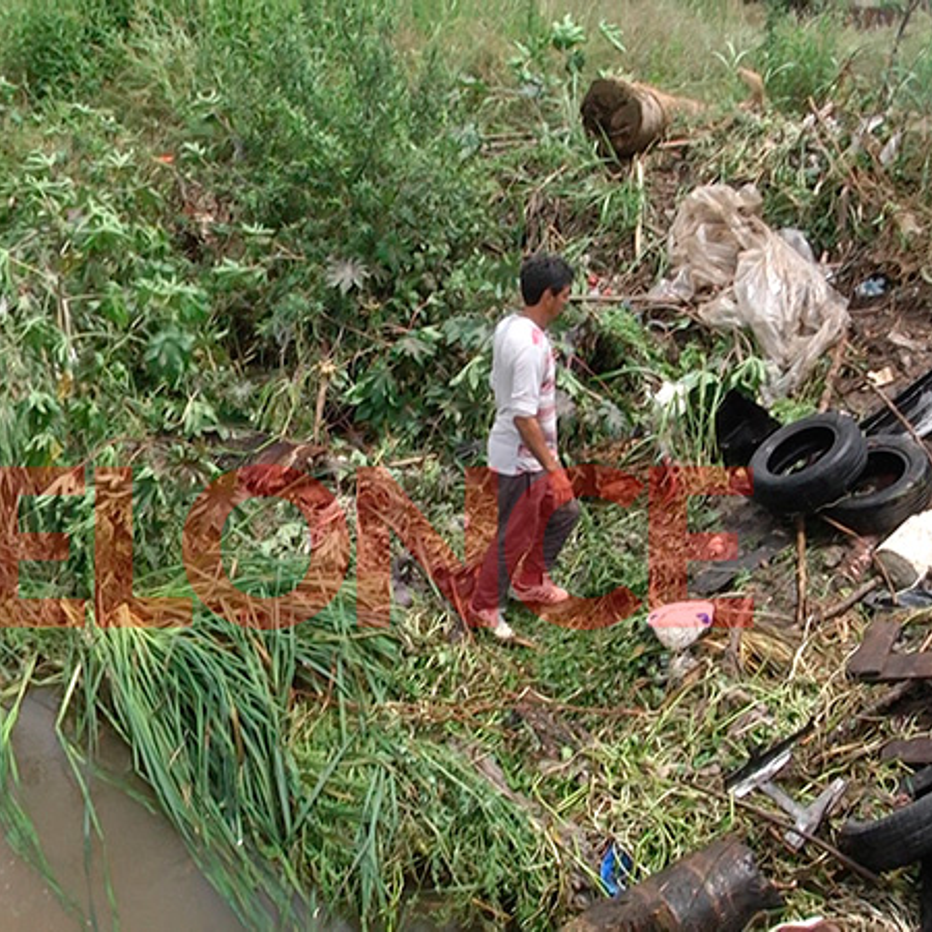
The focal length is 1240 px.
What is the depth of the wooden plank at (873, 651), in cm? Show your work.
Edge pixels: (890, 615), (858, 678)
True size: about 25.8 cm
Size in pixels = sqrt((890 - 858)^2 + (678 - 615)^2) = 71 px
Depth = focal length * true size / size in pixels = 1240 * 25.8 / 71 = 450.6 cm
